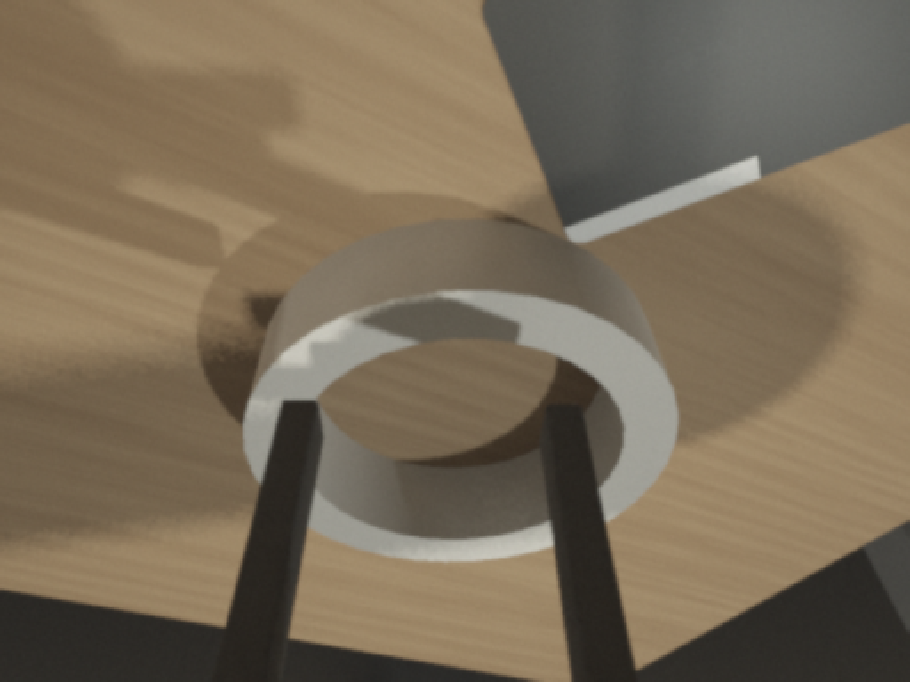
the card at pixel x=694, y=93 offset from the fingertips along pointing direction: 3.9 centimetres
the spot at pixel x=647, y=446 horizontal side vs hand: right
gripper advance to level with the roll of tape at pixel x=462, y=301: 1.6 centimetres
